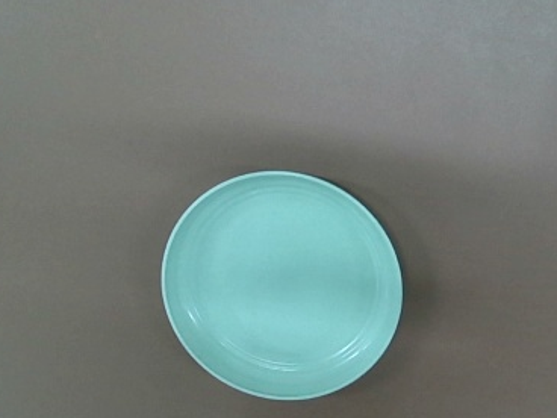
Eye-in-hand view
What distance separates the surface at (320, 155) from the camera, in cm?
47.0 cm
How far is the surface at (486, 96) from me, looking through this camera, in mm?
436 mm
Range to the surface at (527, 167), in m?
0.441 m
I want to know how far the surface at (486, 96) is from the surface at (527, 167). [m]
0.064 m
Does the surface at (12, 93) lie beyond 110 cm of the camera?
no
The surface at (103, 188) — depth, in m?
0.510 m
